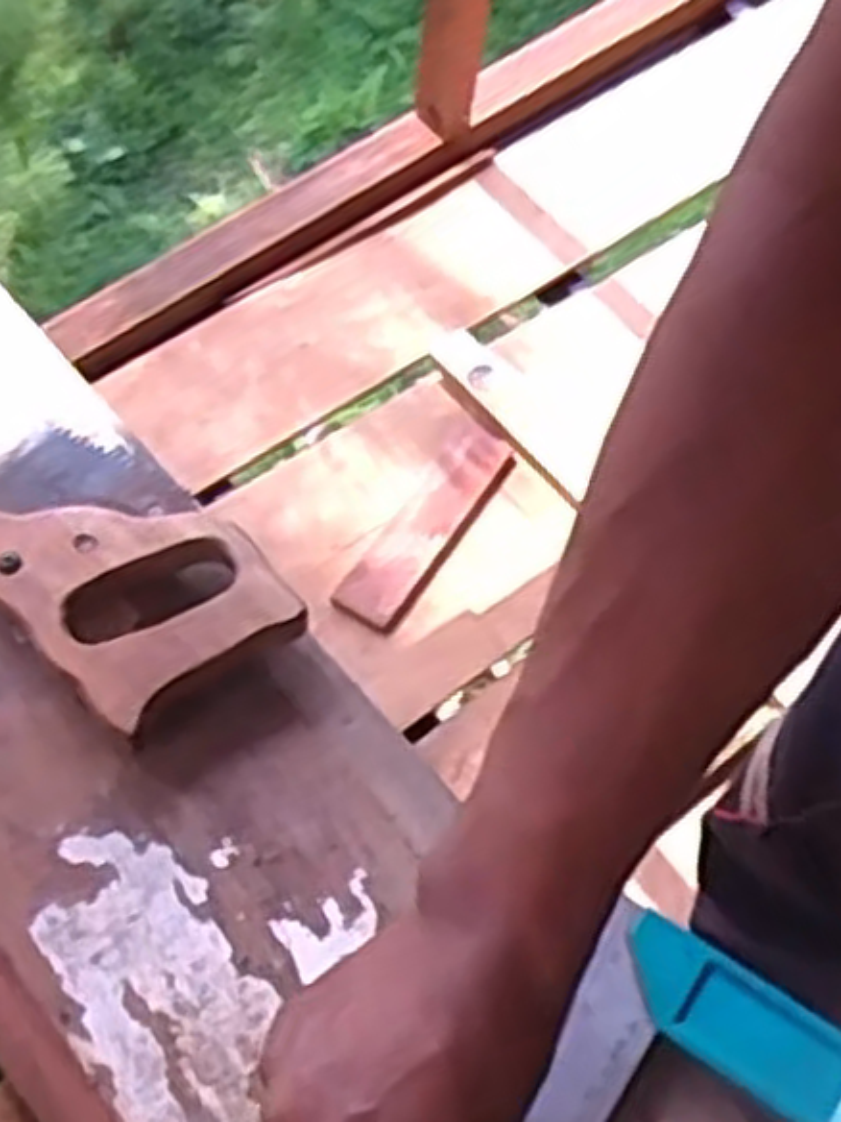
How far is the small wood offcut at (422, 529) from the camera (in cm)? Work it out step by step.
Edge pixels: (499, 438), (355, 619)
Actual span ≈ 23.9 cm
Span in pixels = √((499 - 355)² + (619 - 438)²) = 231 px
Focal length ≈ 1320 px
Depth = focal length · actual span / span in pixels = 1320 · 23.9 / 231 = 136.6 cm
